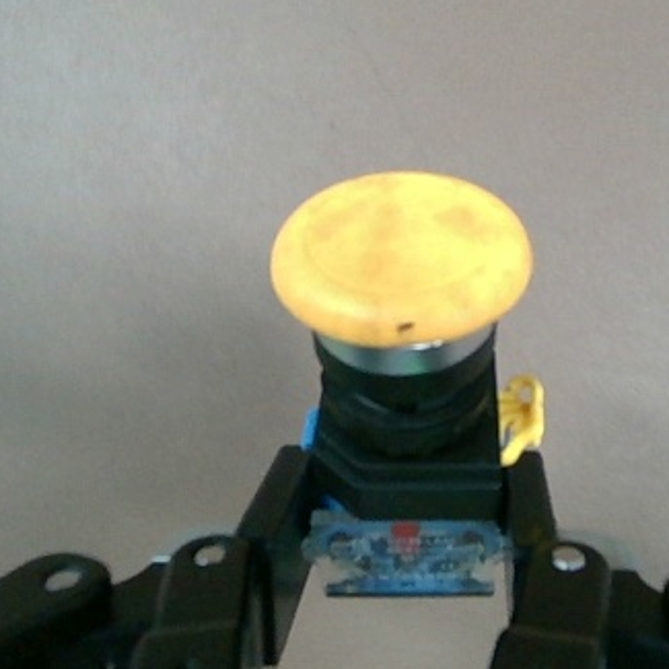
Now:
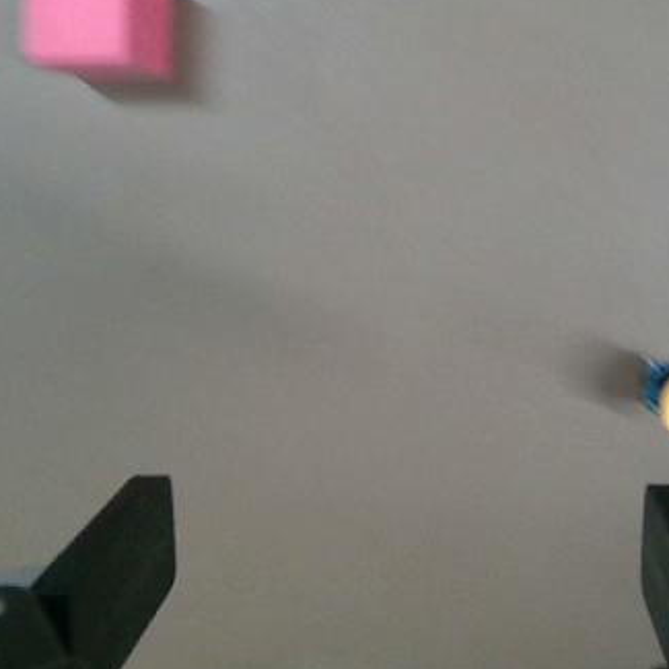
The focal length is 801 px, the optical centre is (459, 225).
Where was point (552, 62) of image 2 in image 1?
out of view
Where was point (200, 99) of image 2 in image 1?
out of view
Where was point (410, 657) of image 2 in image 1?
out of view
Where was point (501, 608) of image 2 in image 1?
out of view
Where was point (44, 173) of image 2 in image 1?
out of view
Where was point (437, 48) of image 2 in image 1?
out of view
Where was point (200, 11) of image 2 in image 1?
out of view
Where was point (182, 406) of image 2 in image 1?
out of view
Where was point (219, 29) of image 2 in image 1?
out of view
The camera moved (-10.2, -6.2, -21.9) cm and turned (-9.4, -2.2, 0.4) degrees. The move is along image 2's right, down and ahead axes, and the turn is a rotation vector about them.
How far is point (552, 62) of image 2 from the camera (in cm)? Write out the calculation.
Same point in image 1: out of view, so can't triangulate
Estimated depth ≈ 48.1 cm
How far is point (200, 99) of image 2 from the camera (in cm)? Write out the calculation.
Same point in image 1: out of view, so can't triangulate
Estimated depth ≈ 49.7 cm
